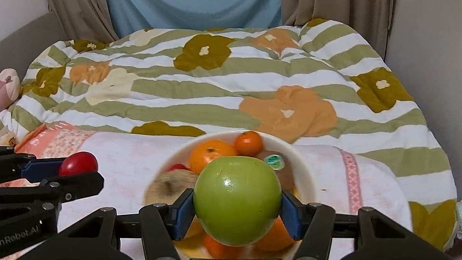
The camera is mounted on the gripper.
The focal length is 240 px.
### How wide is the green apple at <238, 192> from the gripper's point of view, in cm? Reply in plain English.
To grasp the green apple at <238, 192>, the gripper must open about 4.7cm.

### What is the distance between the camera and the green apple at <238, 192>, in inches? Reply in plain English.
The green apple at <238, 192> has a depth from the camera of 4.5in.

